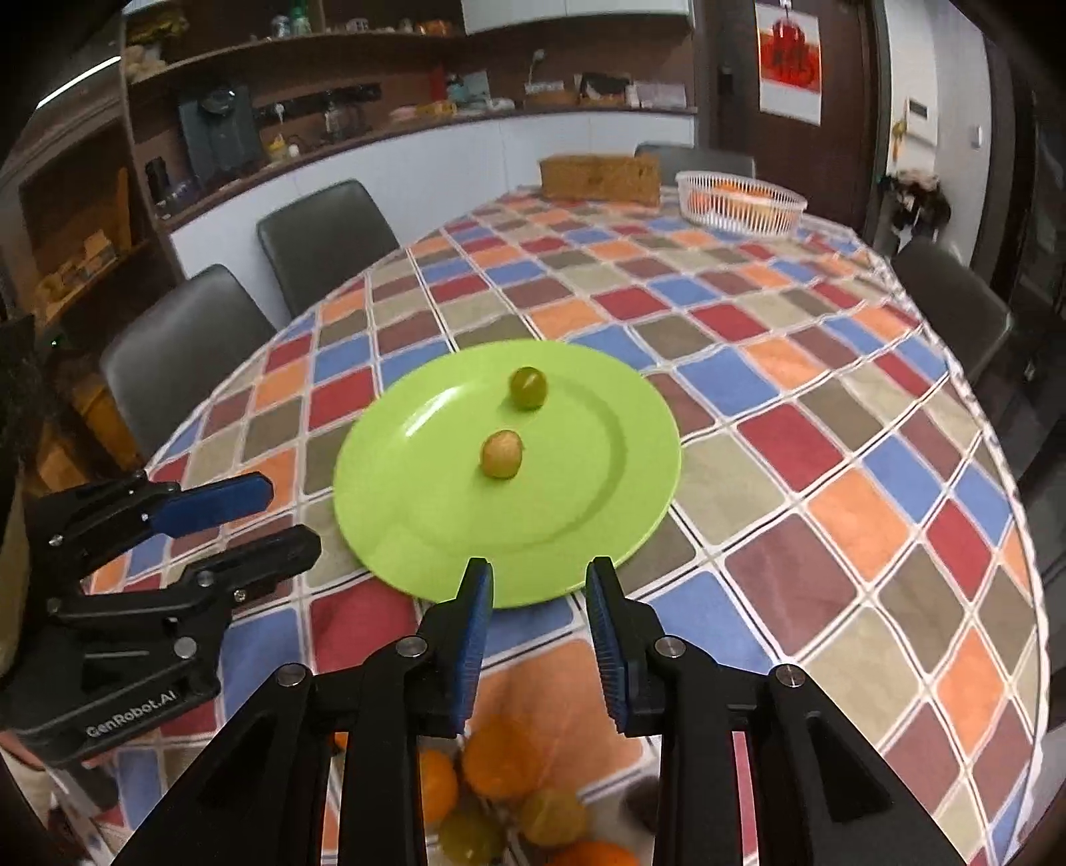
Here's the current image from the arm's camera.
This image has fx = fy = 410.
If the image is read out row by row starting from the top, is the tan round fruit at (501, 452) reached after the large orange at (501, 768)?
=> No.
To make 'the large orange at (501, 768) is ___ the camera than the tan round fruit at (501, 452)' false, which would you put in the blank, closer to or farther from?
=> Farther from.
